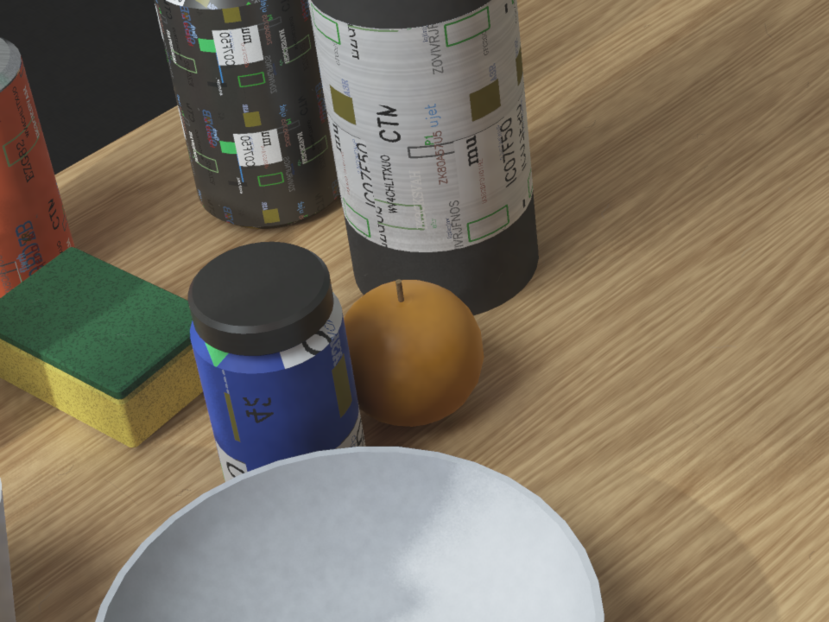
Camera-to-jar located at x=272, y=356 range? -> 73 cm.
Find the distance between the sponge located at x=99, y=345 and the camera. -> 83 cm.
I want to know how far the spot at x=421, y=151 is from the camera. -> 82 cm.
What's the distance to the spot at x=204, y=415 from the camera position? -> 84 cm.
